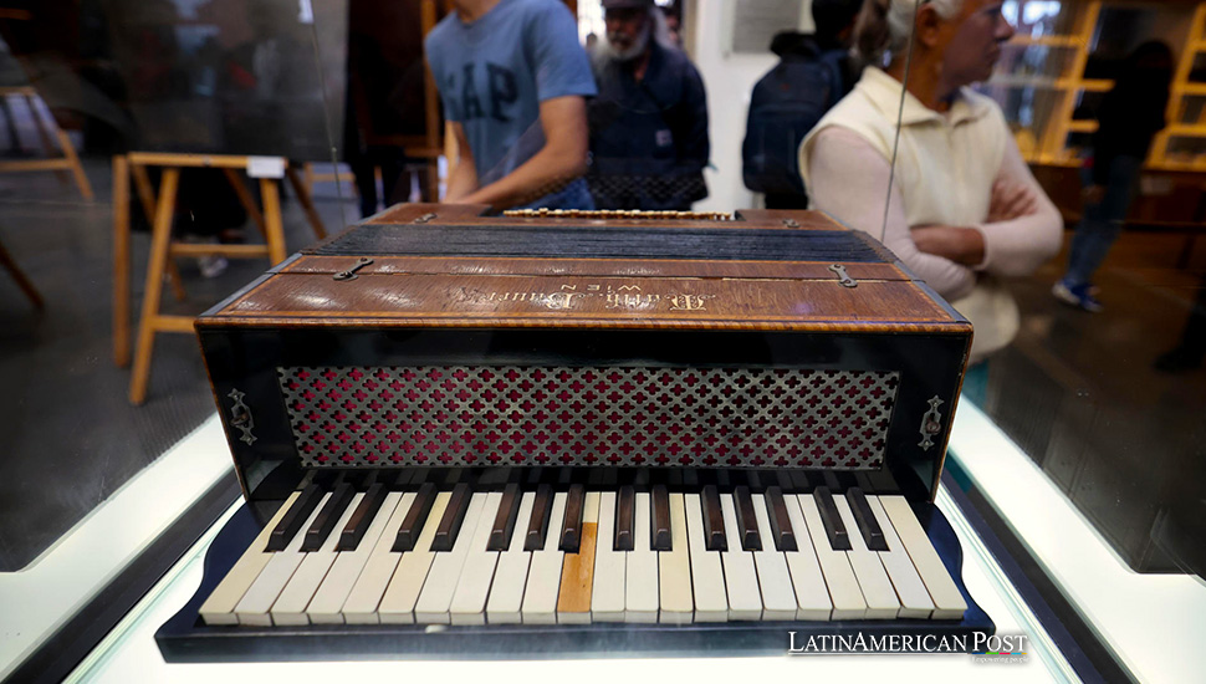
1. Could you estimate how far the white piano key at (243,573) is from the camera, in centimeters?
35.2cm.
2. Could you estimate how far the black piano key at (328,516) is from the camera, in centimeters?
38.2cm.
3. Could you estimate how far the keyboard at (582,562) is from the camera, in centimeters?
35.7cm.
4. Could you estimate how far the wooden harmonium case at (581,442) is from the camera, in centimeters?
40.2cm.
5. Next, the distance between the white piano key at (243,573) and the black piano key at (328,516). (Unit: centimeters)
4.8cm.
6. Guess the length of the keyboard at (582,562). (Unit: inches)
14.7in.
